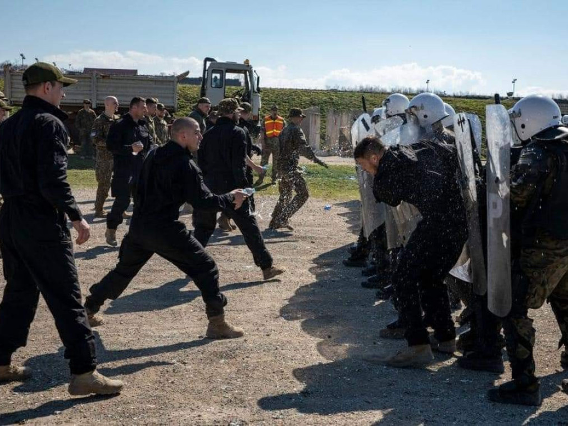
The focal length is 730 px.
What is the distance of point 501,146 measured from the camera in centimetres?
465

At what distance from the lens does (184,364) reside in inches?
209

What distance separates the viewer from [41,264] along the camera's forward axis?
175 inches

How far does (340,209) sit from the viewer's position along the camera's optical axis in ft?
45.5

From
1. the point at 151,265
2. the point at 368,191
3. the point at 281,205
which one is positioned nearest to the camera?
the point at 368,191

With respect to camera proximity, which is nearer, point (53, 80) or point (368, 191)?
point (53, 80)

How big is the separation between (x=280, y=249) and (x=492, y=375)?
203 inches

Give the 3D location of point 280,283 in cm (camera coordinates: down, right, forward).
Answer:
(78, -4, 805)

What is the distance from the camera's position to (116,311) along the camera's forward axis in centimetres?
684

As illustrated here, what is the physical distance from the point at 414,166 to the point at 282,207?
6.57m

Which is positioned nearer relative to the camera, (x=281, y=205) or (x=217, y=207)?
(x=217, y=207)

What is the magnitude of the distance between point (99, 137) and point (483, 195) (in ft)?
25.6

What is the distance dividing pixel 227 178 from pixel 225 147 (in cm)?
39

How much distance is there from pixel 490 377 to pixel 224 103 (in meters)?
4.76

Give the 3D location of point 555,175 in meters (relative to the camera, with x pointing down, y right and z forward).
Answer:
(-0.23, 1.65, 4.42)

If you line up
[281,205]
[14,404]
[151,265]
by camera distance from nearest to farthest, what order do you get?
[14,404]
[151,265]
[281,205]

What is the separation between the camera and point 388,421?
4.31 meters

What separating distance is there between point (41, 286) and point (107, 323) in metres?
1.97

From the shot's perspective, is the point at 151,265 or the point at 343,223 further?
the point at 343,223

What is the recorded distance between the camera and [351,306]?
718 centimetres

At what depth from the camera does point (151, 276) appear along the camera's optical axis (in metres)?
8.31

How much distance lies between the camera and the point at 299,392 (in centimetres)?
477

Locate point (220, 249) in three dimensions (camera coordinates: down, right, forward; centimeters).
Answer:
(50, -88, 1001)
